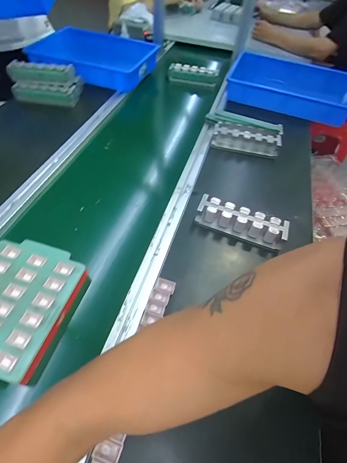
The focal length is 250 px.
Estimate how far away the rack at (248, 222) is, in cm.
53.8
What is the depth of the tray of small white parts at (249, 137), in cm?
73.0
